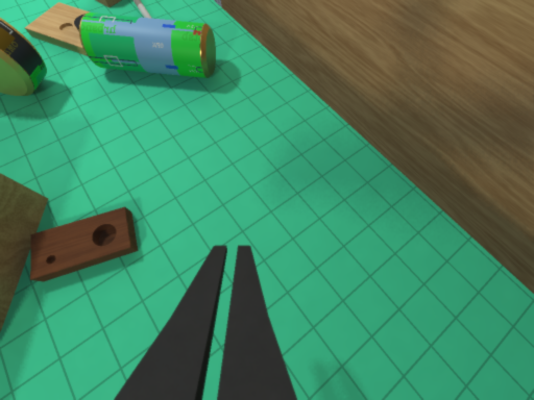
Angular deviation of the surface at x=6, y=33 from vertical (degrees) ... 29 degrees
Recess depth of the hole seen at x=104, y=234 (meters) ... 0.01 m
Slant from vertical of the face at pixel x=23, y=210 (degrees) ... 0 degrees
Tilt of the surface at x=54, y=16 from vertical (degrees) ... 90 degrees
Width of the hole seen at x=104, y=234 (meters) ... 0.02 m
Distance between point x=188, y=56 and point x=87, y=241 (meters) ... 0.20 m
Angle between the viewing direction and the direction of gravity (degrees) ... 24 degrees
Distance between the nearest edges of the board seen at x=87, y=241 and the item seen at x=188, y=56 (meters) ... 0.16 m
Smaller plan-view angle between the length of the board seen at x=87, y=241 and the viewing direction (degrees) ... 66 degrees
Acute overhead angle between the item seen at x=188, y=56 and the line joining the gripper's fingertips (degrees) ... 6 degrees
